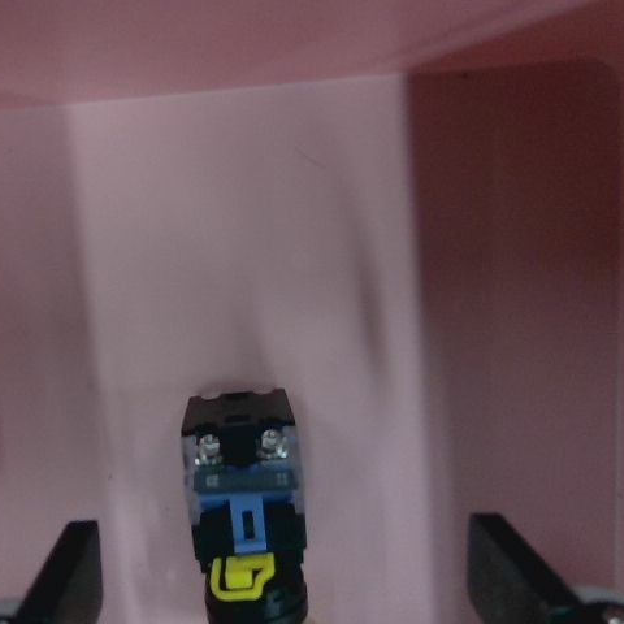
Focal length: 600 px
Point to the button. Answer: (239, 501)
